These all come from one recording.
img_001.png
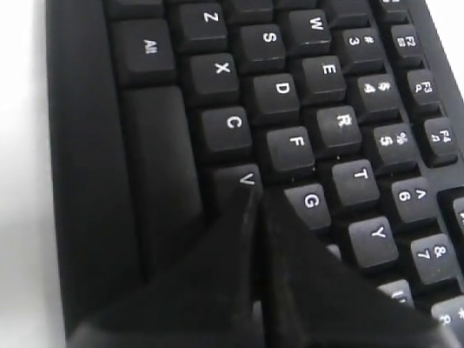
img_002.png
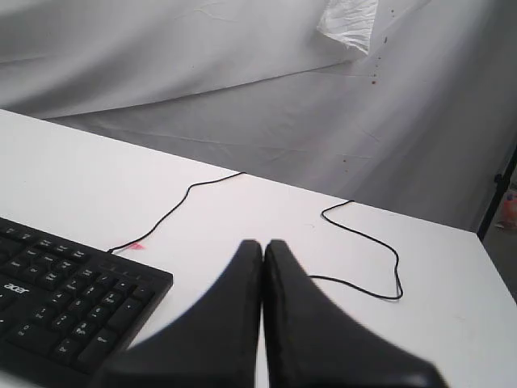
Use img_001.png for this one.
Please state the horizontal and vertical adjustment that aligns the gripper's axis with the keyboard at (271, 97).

5 mm to the right, 32 mm up

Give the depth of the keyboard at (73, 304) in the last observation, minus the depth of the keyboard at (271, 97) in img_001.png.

200 mm

